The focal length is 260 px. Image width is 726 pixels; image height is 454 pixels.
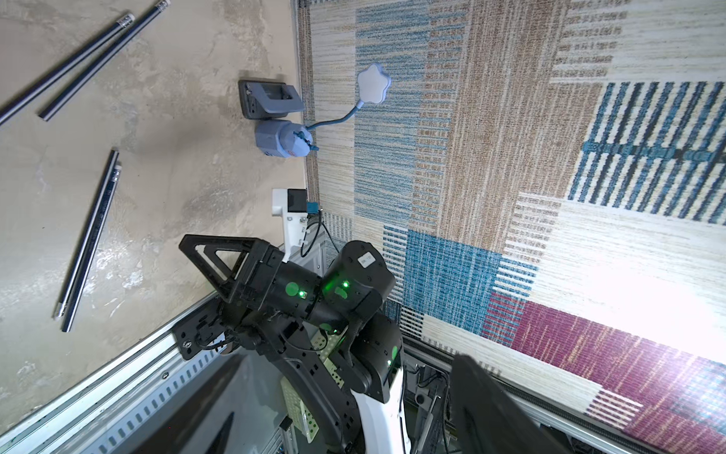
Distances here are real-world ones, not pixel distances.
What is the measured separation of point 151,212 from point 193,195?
5.8 cm

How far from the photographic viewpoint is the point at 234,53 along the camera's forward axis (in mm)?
395

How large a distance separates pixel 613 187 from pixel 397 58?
395 millimetres

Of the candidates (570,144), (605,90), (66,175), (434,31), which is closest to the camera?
(66,175)

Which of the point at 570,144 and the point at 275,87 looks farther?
the point at 275,87

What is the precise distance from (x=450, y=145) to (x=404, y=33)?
199 mm

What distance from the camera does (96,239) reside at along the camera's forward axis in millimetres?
296

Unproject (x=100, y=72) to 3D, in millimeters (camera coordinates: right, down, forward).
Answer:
(-284, -157, 270)

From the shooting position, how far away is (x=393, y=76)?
486 millimetres

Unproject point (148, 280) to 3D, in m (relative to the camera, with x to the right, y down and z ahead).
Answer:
(-0.300, 0.070, 0.357)

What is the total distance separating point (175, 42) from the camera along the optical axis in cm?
32.5

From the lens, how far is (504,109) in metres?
0.42

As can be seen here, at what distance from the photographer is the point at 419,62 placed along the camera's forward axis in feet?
1.50

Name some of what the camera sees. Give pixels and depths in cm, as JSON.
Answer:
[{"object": "plug adapter", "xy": [281, 138], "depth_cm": 43.3}]

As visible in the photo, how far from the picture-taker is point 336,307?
282 millimetres

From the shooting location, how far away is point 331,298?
28.0 centimetres

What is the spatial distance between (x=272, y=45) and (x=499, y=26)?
0.37m

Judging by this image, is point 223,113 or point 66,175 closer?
point 66,175
